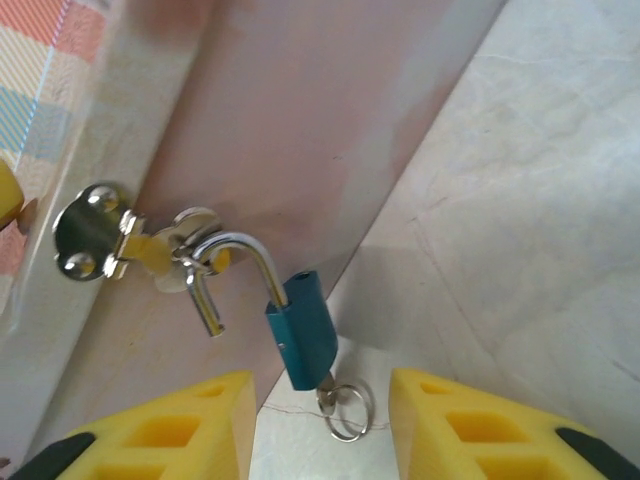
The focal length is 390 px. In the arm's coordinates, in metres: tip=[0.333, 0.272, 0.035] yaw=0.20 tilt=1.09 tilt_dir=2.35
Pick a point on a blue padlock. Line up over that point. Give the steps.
Blue padlock: pixel (299, 332)
Where the gripper would land: (389, 390)
Error right in the image: about -0.009 m
Error up in the image: about 0.015 m
Image right, in the arm's axes = (cos(yaw), sin(yaw)) = (cos(0.20), sin(0.20)) = (0.980, 0.199)
Image up, in the arm's axes = (-sin(yaw), cos(yaw)) = (-0.199, 0.980)
Move = error right * image right + error up * image up = -0.009 * (0.980, 0.199) + 0.015 * (-0.199, 0.980) = (-0.012, 0.013) m
New position = tip + move = (0.333, 0.272) + (-0.012, 0.013) = (0.321, 0.285) m
Distance to move = sqrt((-0.012)^2 + 0.013^2) = 0.018 m
Lined up before moving (within 0.02 m)? 0.018 < 0.02, so yes
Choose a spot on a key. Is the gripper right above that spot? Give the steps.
Key: pixel (327, 393)
Where the gripper would land: (389, 390)
Error right in the image: about -0.020 m
Error up in the image: about 0.000 m
Image right, in the arm's axes = (cos(yaw), sin(yaw)) = (cos(0.20), sin(0.20)) = (0.980, 0.199)
Image up, in the arm's axes = (-sin(yaw), cos(yaw)) = (-0.199, 0.980)
Move = error right * image right + error up * image up = -0.020 * (0.980, 0.199) + 0.000 * (-0.199, 0.980) = (-0.020, -0.004) m
New position = tip + move = (0.333, 0.272) + (-0.020, -0.004) = (0.313, 0.268) m
Distance to move = sqrt((-0.020)^2 + (-0.004)^2) = 0.02040 m
Lined up (within 0.02 m)? 0.02040 >= 0.02, so no
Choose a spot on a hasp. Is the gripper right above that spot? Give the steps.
Hasp: pixel (150, 245)
Where the gripper would land: (389, 390)
Error right in the image: about -0.015 m
Error up in the image: about 0.032 m
Image right, in the arm's axes = (cos(yaw), sin(yaw)) = (cos(0.20), sin(0.20)) = (0.980, 0.199)
Image up, in the arm's axes = (-sin(yaw), cos(yaw)) = (-0.199, 0.980)
Move = error right * image right + error up * image up = -0.015 * (0.980, 0.199) + 0.032 * (-0.199, 0.980) = (-0.021, 0.028) m
New position = tip + move = (0.333, 0.272) + (-0.021, 0.028) = (0.312, 0.300) m
Distance to move = sqrt((-0.021)^2 + 0.028^2) = 0.035 m
Lined up (within 0.02 m)? 0.035 >= 0.02, so no
